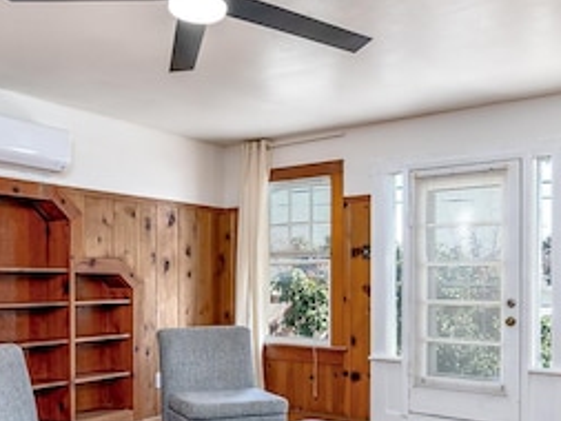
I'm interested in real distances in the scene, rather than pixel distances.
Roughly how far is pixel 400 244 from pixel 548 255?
3.61 feet

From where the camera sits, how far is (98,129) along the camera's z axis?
197 inches

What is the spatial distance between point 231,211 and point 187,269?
77 cm

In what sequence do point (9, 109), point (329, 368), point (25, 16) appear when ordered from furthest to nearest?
point (329, 368) → point (9, 109) → point (25, 16)

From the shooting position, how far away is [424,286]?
5.03m

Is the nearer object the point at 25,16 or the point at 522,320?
the point at 25,16

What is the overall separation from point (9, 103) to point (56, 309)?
1483mm

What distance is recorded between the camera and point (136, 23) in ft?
10.7

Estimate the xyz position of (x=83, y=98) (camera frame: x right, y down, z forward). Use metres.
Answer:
(-1.41, -0.78, 4.57)

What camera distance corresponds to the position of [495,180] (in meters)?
4.80

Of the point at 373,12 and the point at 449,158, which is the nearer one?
the point at 373,12

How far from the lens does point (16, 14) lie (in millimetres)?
3132

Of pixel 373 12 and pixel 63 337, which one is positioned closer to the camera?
pixel 373 12

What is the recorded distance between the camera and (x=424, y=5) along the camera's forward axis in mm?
3115

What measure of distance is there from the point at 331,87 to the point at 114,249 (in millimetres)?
2095

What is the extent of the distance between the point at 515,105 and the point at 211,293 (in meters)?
3.05

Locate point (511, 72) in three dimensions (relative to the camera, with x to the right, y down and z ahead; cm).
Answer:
(139, -82, 409)

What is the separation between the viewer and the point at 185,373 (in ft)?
13.1

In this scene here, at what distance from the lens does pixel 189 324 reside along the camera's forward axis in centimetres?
565

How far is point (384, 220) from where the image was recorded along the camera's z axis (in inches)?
206

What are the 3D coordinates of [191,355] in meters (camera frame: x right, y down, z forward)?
(-0.58, 0.95, 4.05)

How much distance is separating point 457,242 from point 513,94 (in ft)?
3.67

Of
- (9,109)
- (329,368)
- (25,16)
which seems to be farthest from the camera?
(329,368)
